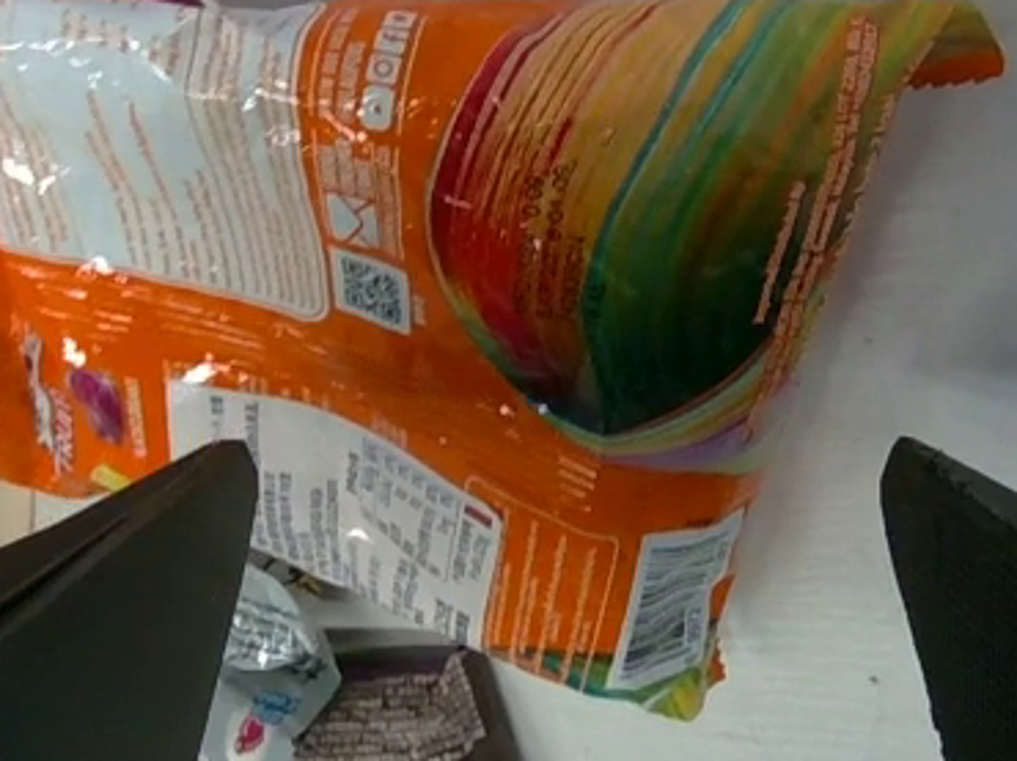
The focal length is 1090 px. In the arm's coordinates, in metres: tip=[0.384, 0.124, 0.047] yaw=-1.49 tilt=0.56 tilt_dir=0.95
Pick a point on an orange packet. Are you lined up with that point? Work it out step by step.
Orange packet: at (416, 267)
Where the gripper would land: (561, 440)
Offset right in the image ~ -0.018 m
Offset up in the image ~ 0.026 m
Image right, in the arm's axes = (cos(yaw), sin(yaw)) = (cos(-1.49), sin(-1.49)) = (0.081, -0.997)
Image up, in the arm's axes = (-sin(yaw), cos(yaw)) = (0.997, 0.081)
Move = offset right * image right + offset up * image up = -0.018 * (0.081, -0.997) + 0.026 * (0.997, 0.081) = (0.024, 0.020) m
New position = tip + move = (0.384, 0.124) + (0.024, 0.020) = (0.408, 0.144) m
Distance to move = sqrt(0.024**2 + 0.020**2) = 0.031 m
Lined up (within 0.02 m)? 0.031 >= 0.02, so no
